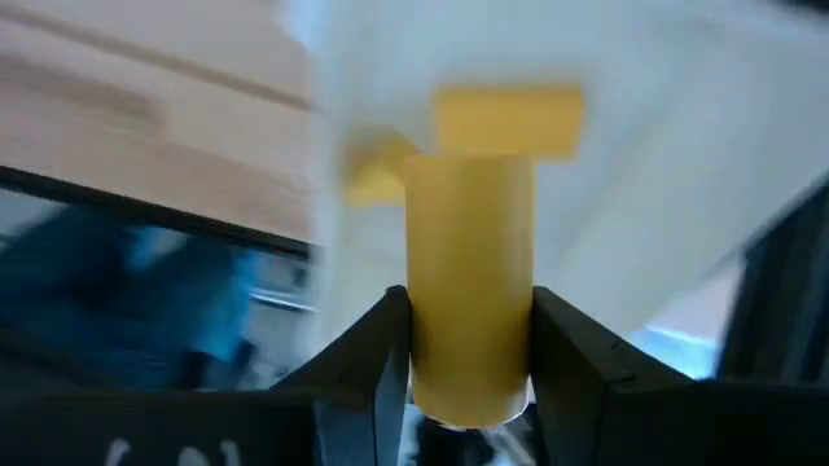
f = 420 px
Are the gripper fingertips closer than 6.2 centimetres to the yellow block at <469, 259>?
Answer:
yes
